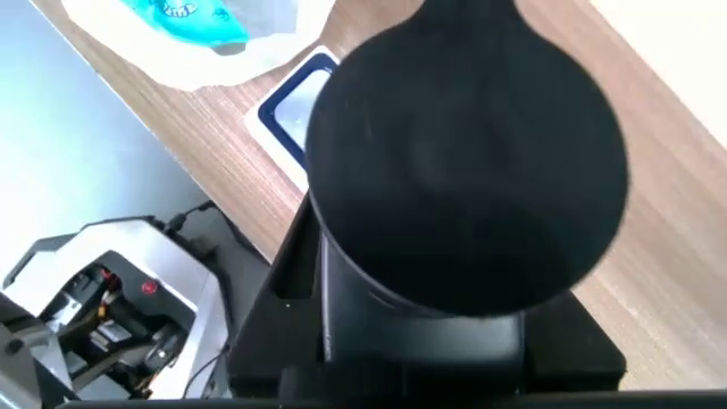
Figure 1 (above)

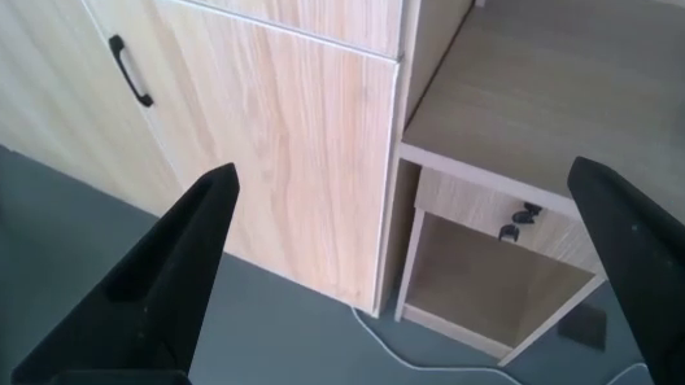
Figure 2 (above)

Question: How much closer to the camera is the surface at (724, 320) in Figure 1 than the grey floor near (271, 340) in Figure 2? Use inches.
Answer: 26.6 inches

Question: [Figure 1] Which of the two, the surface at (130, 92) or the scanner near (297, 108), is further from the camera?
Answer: the surface at (130, 92)

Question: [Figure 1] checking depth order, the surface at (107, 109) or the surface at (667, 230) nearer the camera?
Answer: the surface at (667, 230)

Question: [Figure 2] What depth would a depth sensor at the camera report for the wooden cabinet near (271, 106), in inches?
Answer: 22.6 inches

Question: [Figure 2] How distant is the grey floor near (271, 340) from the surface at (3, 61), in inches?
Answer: 32.9 inches

